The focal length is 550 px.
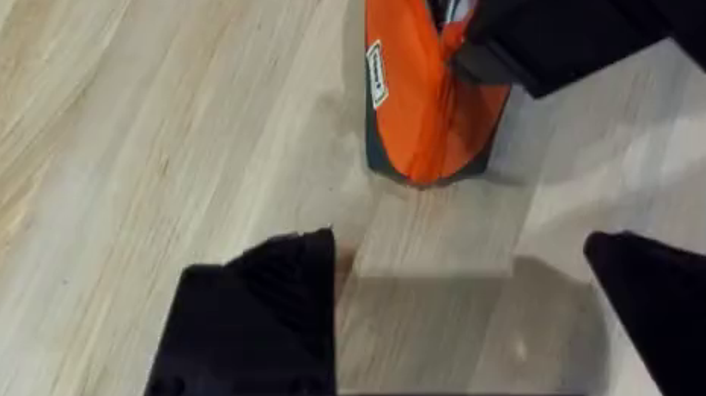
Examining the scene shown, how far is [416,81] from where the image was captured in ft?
0.941

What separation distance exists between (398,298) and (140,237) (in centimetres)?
17.7

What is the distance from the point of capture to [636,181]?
35.1cm

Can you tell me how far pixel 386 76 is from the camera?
12.45 inches

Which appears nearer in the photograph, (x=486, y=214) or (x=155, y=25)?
(x=486, y=214)

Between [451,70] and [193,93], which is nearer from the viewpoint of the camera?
[451,70]

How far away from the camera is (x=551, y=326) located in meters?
0.335

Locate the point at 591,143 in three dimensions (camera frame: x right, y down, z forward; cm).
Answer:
(15.2, -3.5, 35.8)

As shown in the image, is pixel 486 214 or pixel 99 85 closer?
pixel 486 214

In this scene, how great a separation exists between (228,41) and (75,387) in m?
0.256

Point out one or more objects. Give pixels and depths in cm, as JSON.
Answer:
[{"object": "bag", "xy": [404, 76], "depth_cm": 29.7}]

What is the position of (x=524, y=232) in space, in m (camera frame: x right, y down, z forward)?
(0.107, 0.022, 0.349)

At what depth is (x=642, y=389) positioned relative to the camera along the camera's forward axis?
32.3 centimetres

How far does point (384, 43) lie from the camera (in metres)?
0.313

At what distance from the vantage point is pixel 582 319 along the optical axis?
33.5cm

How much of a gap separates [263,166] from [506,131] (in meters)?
0.163

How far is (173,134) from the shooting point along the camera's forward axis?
1.261ft

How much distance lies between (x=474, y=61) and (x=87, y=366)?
1.000 feet
